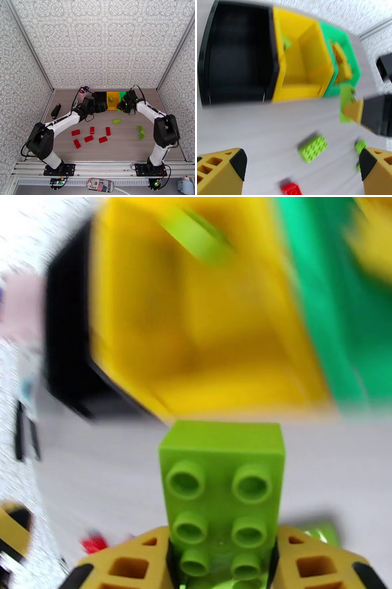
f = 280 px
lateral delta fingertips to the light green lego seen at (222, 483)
Left 0.003 meters.
